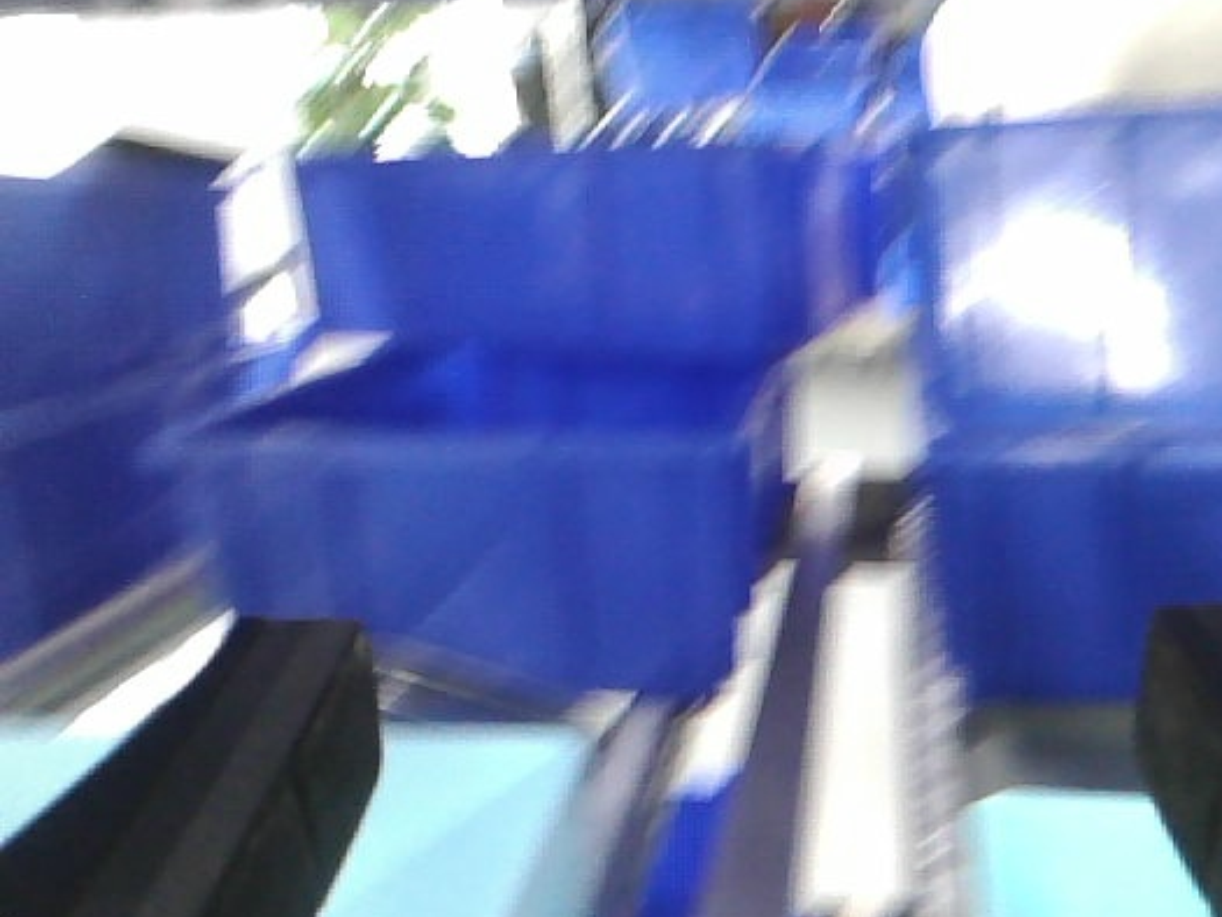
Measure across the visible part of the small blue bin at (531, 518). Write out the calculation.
Physical size ≈ 36.0 cm
Edge pixels: (192, 491), (767, 538)
Size in pixels = √((767 - 192)² + (538 - 491)²) = 577 px
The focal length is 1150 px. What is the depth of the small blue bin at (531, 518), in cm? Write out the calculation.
Depth = focal length × physical size / size in pixels = 1150 × 36.0 / 577 = 71.8 cm
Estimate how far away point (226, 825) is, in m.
0.09
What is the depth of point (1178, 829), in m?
0.11
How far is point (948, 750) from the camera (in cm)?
61.3
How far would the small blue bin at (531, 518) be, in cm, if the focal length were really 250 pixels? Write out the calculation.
Depth = focal length × physical size / size in pixels = 250 × 36.0 / 577 = 15.6 cm
